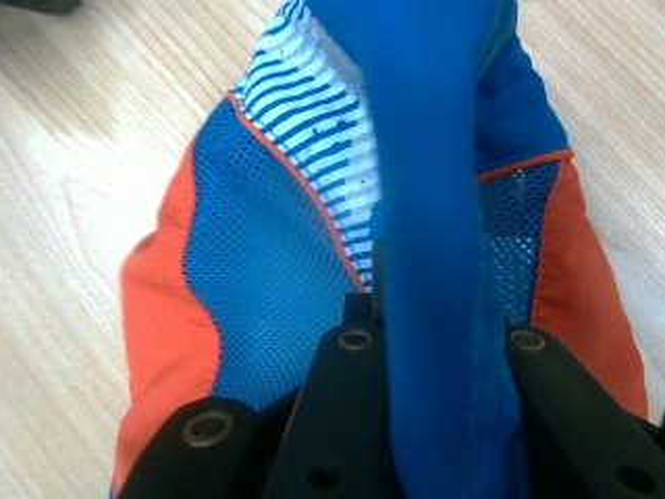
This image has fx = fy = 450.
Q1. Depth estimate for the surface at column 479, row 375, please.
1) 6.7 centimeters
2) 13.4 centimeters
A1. 1) 6.7 centimeters

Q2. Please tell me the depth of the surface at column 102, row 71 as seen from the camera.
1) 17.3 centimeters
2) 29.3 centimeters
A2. 1) 17.3 centimeters

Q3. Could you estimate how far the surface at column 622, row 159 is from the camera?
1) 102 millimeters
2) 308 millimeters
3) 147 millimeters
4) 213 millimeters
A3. 3) 147 millimeters

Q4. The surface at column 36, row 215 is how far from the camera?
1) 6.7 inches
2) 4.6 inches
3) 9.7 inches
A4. 1) 6.7 inches

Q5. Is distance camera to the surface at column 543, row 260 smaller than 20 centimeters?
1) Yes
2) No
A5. 1) Yes

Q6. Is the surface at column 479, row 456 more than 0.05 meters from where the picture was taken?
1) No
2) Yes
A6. 2) Yes

